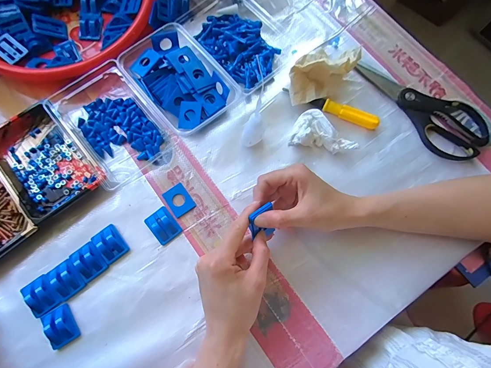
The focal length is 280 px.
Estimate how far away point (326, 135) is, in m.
0.37
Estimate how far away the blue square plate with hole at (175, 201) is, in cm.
38.1
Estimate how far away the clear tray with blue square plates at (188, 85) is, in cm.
40.5
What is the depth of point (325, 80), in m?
0.37
